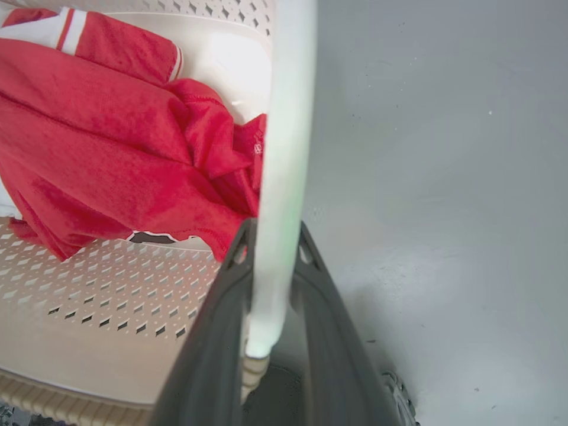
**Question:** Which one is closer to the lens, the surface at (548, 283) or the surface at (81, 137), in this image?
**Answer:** the surface at (81, 137)

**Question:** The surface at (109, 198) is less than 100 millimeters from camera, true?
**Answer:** no

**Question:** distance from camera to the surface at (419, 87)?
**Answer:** 327 millimeters

